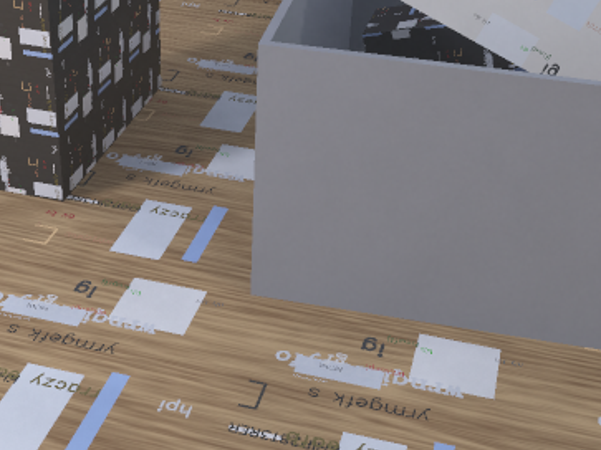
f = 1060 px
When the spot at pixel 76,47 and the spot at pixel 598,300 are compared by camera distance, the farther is the spot at pixel 76,47.
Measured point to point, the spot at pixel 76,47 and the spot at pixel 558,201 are 33.8 centimeters apart.
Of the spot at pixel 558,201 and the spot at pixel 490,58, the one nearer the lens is the spot at pixel 558,201.
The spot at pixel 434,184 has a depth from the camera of 59.5 centimeters.
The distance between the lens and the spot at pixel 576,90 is 54.9 centimeters.
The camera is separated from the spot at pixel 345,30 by 91.7 centimeters.
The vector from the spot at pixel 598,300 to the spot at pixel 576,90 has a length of 13.5 centimeters.
